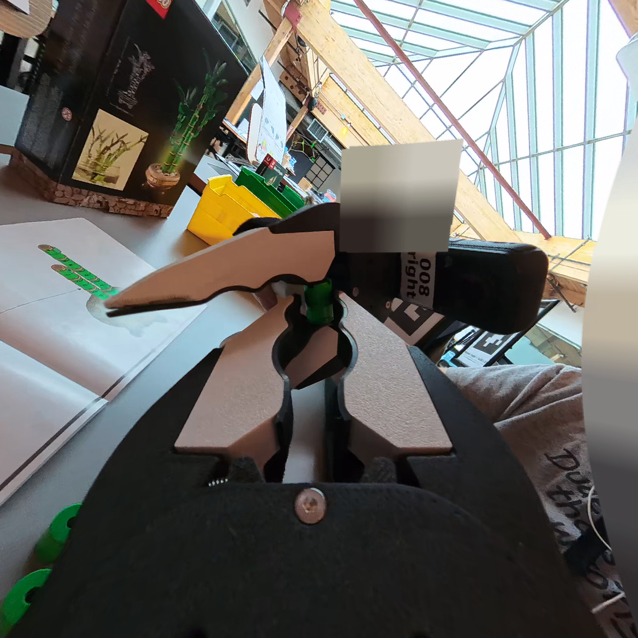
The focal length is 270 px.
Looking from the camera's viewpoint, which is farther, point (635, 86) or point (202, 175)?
point (635, 86)

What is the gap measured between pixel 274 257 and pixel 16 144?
0.39 metres

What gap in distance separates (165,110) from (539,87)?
7.17m

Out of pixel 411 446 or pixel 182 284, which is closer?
pixel 411 446

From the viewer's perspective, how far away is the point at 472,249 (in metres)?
0.14

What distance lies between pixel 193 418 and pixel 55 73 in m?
0.40

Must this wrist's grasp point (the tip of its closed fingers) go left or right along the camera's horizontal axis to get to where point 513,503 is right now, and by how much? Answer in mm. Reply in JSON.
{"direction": "right", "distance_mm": 40}

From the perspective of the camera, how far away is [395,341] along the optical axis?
0.10m

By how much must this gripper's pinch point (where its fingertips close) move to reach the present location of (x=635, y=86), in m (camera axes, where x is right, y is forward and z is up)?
(1.904, 1.457, 1.383)

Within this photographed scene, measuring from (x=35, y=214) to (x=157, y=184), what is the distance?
0.554 ft

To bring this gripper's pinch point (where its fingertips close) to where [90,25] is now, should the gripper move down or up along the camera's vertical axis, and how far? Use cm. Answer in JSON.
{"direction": "up", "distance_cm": 25.7}

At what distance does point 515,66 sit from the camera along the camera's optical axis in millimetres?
4919

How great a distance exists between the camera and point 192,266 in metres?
0.10

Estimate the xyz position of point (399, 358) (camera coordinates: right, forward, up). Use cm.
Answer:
(2.7, 9.0, -1.3)

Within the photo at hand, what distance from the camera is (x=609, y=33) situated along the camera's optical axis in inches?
137.65

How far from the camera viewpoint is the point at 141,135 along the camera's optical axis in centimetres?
33.3

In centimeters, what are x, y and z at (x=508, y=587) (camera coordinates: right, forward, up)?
(2.9, 4.1, -4.1)

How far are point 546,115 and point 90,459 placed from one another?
295.68 inches

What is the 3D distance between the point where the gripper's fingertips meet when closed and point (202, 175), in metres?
0.85

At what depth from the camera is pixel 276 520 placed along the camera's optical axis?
0.05 m

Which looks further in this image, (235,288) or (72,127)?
(72,127)

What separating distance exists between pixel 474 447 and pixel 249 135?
1395mm

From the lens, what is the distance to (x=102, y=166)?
32.2 centimetres

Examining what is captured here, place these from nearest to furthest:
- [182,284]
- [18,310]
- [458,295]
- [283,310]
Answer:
[182,284] < [283,310] < [458,295] < [18,310]

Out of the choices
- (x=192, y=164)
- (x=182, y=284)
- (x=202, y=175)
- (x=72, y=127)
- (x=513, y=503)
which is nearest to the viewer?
(x=513, y=503)

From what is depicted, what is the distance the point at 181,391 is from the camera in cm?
7.9

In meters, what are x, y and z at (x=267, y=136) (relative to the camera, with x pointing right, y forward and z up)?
(-0.245, 1.276, 0.869)
